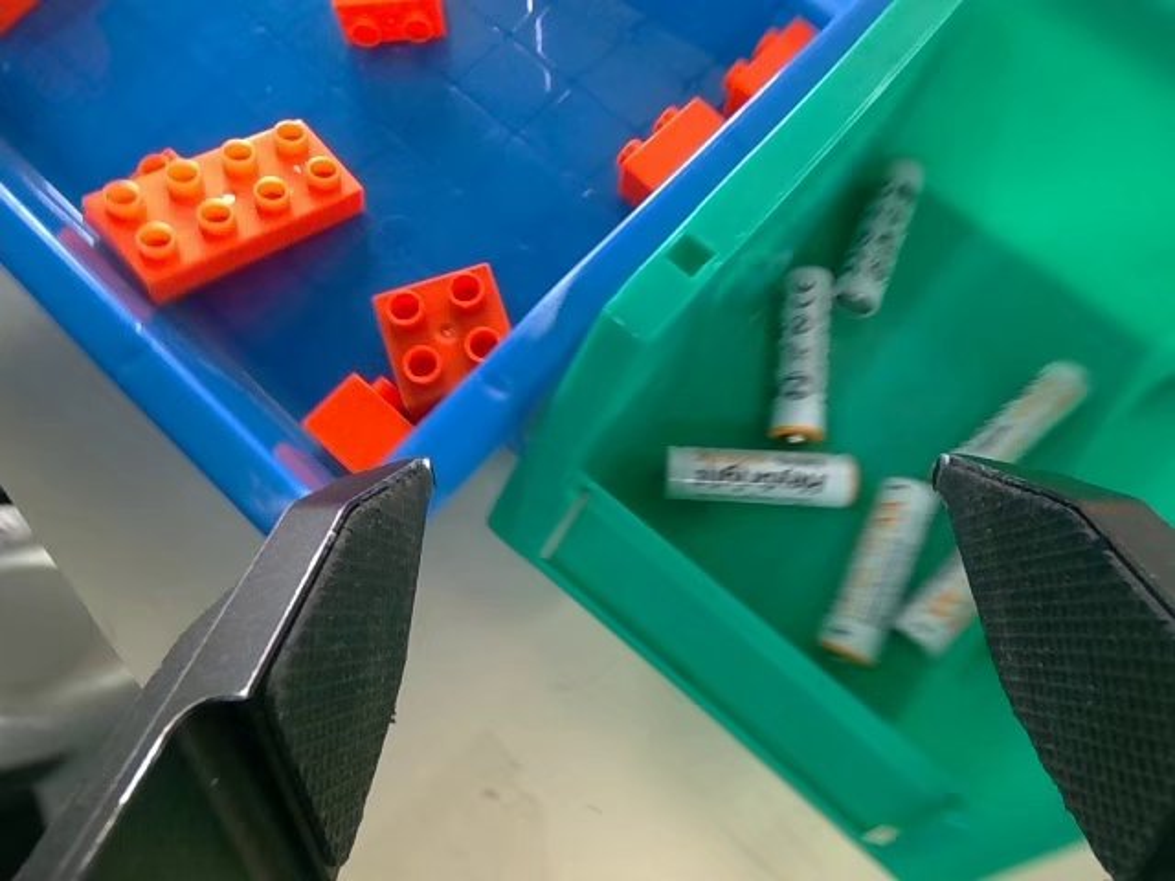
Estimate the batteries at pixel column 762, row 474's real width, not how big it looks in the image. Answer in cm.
Around 1.4 cm, I'd say.
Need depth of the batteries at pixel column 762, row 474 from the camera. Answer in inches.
About 7.6 in from the camera.
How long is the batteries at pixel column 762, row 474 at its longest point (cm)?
5.2 cm.
